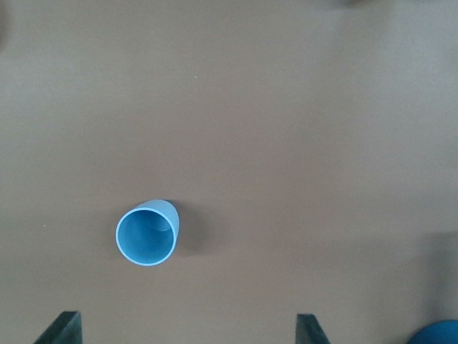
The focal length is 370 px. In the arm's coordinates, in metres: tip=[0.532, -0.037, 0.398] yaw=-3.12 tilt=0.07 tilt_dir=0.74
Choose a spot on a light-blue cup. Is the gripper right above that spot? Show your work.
Light-blue cup: pixel (148, 230)
Going straight down, the gripper lands at: (221, 186)
Error right in the picture ~ -0.109 m
Error up in the picture ~ -0.065 m
Picture right, in the arm's axes = (cos(yaw), sin(yaw)) = (cos(-3.12), sin(-3.12)) = (-1.000, -0.022)
Picture up, in the arm's axes = (-sin(yaw), cos(yaw)) = (0.022, -1.000)
Move = error right * picture right + error up * picture up = -0.109 * (-1.000, -0.022) + (-0.065) * (0.022, -1.000) = (0.108, 0.067) m
Goal = tip + move = (0.532, -0.037) + (0.108, 0.067) = (0.640, 0.030) m
Distance to move = sqrt(0.108**2 + 0.067**2) = 0.127 m
Lined up (within 0.02 m)? 0.127 >= 0.02, so no
